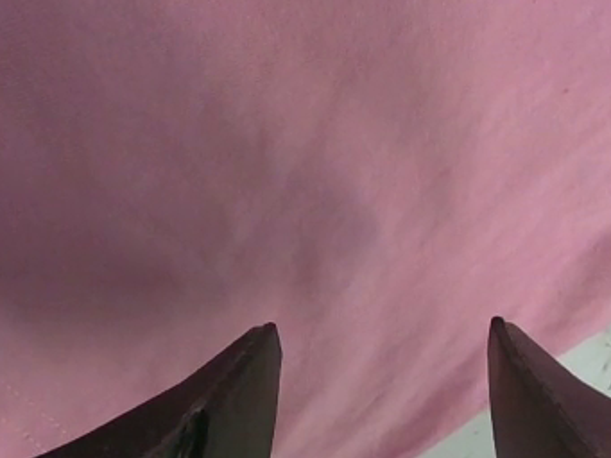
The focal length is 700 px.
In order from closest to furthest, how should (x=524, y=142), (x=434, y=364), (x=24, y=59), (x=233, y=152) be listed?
1. (x=24, y=59)
2. (x=233, y=152)
3. (x=524, y=142)
4. (x=434, y=364)

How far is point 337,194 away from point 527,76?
0.168 feet

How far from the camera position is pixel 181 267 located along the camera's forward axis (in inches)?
6.12

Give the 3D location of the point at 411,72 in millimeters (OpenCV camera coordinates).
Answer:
(22, -33, 147)

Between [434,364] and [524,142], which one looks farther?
[434,364]

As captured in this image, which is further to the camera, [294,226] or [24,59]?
[294,226]

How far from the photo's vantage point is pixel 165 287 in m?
0.16

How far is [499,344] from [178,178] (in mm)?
71

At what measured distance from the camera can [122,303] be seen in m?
0.16

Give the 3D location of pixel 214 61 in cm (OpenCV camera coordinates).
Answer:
(-1.7, -3.1, 13.4)

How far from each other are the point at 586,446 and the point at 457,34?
0.10 metres

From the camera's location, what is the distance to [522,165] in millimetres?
171

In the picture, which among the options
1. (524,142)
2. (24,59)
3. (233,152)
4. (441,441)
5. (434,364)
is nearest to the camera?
(24,59)

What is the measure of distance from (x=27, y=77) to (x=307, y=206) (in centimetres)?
6.1

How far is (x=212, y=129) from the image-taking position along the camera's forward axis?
0.14 metres

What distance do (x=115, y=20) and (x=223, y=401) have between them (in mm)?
68

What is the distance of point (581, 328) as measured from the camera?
0.22 metres

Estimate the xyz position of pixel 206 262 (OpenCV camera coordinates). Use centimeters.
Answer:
(-2.1, 0.7, 15.7)

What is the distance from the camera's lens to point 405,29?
0.465ft

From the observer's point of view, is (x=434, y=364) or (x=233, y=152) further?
(x=434, y=364)

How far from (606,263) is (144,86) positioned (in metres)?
0.14

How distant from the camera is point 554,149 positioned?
0.17m

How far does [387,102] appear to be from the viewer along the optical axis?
14.9cm
